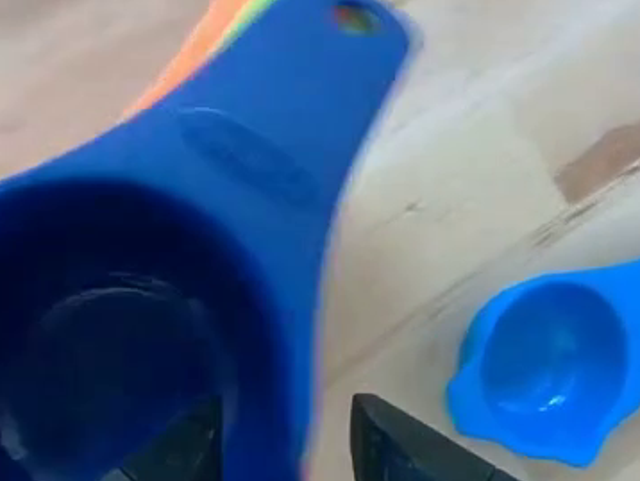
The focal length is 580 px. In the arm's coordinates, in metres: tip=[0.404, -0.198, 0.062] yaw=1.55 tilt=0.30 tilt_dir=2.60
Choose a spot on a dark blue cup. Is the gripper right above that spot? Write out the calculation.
Dark blue cup: at (79, 354)
Spot straight below the gripper: (240, 364)
Error right in the picture ≈ -0.045 m
Error up in the picture ≈ 0.007 m
Picture right, in the arm's axes = (cos(yaw), sin(yaw)) = (cos(1.55), sin(1.55)) = (0.021, 1.000)
Picture up, in the arm's axes = (-sin(yaw), cos(yaw)) = (-1.000, 0.021)
Move = error right × picture right + error up × picture up = -0.045 × (0.021, 1.000) + 0.007 × (-1.000, 0.021) = (-0.008, -0.045) m
Target = tip + move = (0.404, -0.198) + (-0.008, -0.045) = (0.396, -0.243) m
Distance to move = √((-0.008)² + (-0.045)²) = 0.046 m
Lined up (within 0.02 m)? 0.046 ≥ 0.02, so no
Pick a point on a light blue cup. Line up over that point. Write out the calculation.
Light blue cup: at (578, 354)
Spot straight below the gripper: (240, 364)
Error right in the picture ≈ 0.103 m
Error up in the picture ≈ 0.002 m
Picture right, in the arm's axes = (cos(yaw), sin(yaw)) = (cos(1.55), sin(1.55)) = (0.021, 1.000)
Picture up, in the arm's axes = (-sin(yaw), cos(yaw)) = (-1.000, 0.021)
Move = error right × picture right + error up × picture up = 0.103 × (0.021, 1.000) + 0.002 × (-1.000, 0.021) = (0.000, 0.103) m
Target = tip + move = (0.404, -0.198) + (0.000, 0.103) = (0.404, -0.095) m
Distance to move = √(0.000² + 0.103²) = 0.103 m
Lined up before the move (within 0.02 m)? 0.103 ≥ 0.02, so no
